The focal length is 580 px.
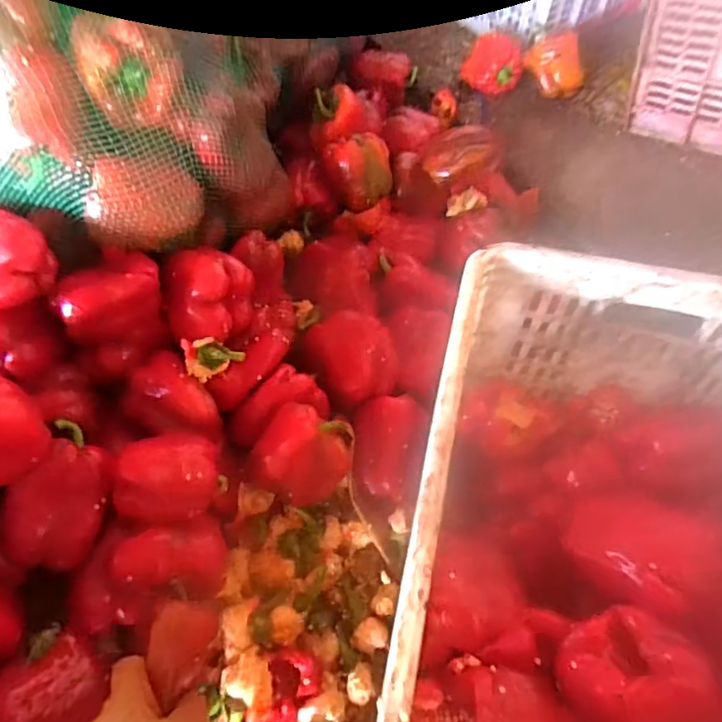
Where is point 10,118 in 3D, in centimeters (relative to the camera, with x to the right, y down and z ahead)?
(-31.5, -21.8, 52.4)

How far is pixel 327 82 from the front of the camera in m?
0.888

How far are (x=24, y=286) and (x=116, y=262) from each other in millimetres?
86

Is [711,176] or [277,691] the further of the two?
[711,176]

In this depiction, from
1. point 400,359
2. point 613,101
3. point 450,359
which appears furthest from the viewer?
point 613,101

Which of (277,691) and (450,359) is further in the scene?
(277,691)

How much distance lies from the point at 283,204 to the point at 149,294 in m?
0.216

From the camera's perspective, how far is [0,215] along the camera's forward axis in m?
0.539

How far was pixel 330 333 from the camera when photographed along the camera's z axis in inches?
27.61

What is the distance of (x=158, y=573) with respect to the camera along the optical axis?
0.526 metres

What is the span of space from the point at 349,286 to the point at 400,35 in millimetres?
646

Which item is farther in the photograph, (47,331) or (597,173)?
(597,173)

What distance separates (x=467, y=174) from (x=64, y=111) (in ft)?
1.670

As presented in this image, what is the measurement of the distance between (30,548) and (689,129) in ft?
3.404

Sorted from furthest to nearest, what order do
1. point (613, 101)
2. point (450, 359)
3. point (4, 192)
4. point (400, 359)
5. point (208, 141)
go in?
point (613, 101), point (400, 359), point (208, 141), point (4, 192), point (450, 359)

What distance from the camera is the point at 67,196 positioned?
1.832 ft

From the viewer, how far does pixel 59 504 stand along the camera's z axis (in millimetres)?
549

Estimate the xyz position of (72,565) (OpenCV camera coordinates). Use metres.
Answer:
(-0.273, 0.194, 0.552)

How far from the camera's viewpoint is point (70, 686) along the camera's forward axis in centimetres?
52.9

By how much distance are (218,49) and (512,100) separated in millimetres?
604

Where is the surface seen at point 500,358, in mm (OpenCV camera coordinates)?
(154, -2, 644)

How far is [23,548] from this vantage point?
53.9 cm

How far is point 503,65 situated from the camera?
3.198ft
